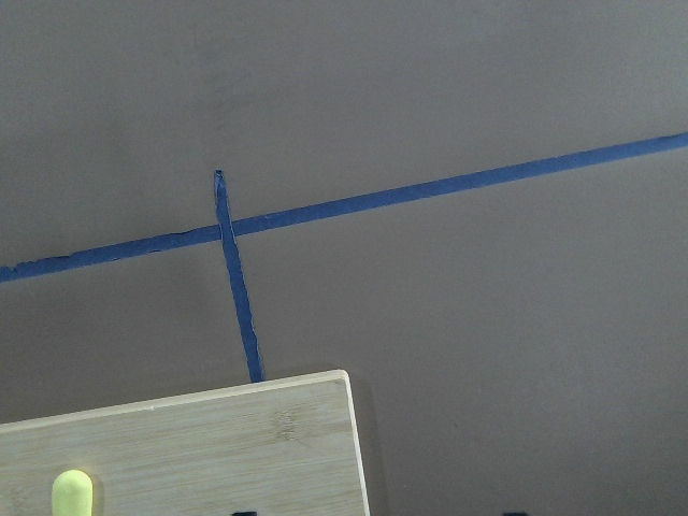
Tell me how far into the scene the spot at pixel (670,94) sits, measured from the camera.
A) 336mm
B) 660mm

A)

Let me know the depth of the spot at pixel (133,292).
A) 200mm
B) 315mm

B)

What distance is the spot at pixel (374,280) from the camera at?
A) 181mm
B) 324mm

B)

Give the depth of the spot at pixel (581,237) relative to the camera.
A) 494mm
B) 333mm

B)

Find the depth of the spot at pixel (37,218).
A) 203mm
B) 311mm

B)

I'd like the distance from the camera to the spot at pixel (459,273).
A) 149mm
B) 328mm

B)

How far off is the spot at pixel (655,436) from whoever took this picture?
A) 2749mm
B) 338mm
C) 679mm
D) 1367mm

B)

